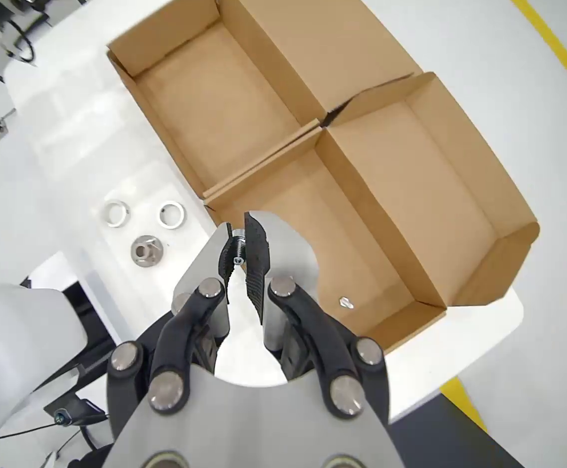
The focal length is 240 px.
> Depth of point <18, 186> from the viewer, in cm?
Roughly 98.6 centimetres from the viewpoint.
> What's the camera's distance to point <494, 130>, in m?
About 1.013 metres from the camera.
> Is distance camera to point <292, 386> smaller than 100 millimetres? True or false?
True
